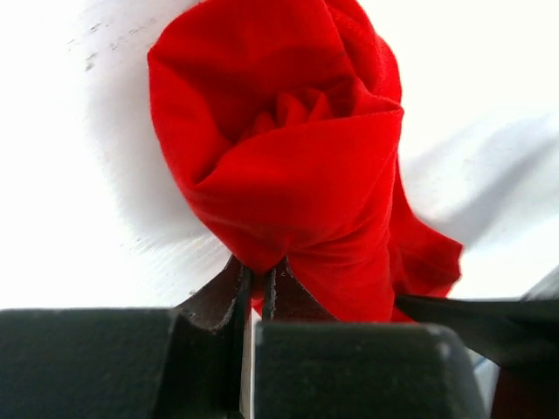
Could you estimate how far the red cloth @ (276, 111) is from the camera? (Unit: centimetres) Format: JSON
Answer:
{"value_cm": 12.6}
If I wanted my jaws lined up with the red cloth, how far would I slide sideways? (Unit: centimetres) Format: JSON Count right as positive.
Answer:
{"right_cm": 0.5}
